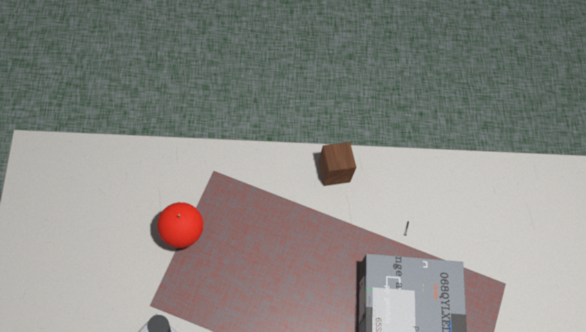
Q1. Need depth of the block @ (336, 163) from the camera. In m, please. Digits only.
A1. 1.08

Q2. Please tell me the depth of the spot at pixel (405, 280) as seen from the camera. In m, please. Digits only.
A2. 1.02

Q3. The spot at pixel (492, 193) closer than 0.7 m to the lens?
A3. Nope.

